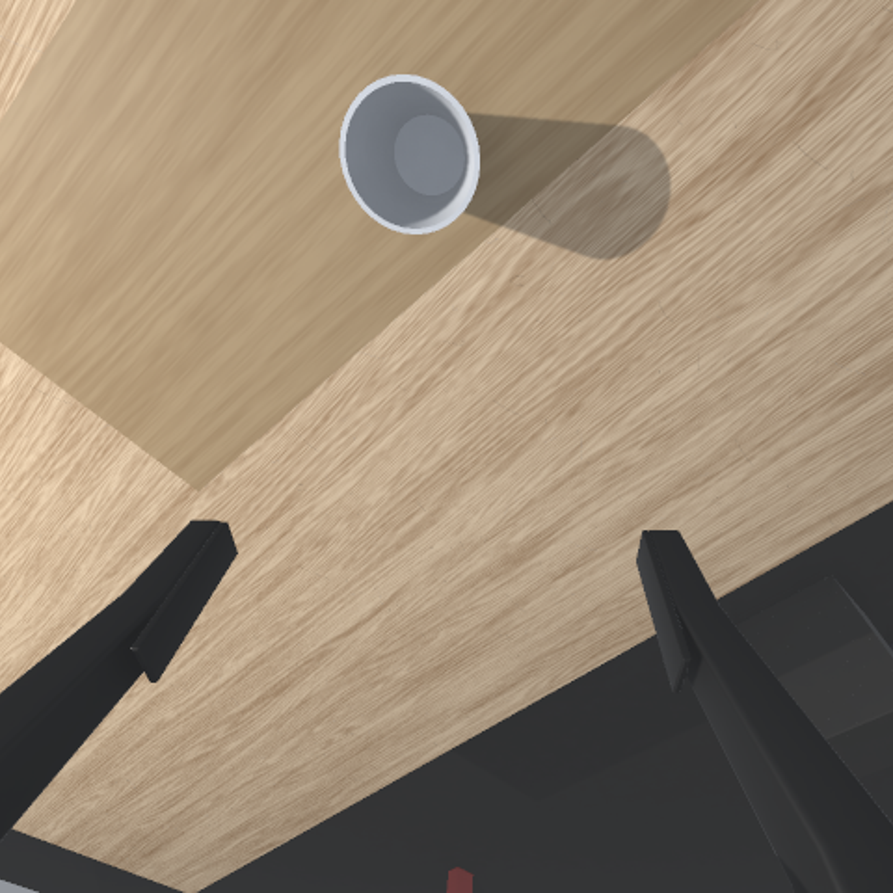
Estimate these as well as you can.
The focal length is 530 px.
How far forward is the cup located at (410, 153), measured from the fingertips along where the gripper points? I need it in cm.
30.9 centimetres
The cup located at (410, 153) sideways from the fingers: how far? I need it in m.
0.050 metres to the left
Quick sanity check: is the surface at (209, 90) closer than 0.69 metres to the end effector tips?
Yes
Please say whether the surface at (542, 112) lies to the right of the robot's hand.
Yes
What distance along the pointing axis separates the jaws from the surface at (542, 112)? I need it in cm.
31.3 centimetres
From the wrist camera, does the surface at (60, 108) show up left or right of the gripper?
Left
